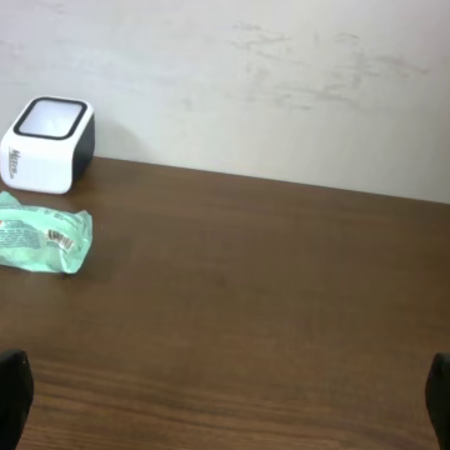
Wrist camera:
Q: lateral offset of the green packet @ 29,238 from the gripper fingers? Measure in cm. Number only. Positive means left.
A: 17.5
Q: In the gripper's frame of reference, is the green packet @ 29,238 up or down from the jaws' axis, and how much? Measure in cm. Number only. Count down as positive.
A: 8.7
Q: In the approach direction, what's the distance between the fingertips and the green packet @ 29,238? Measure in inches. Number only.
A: 9.5
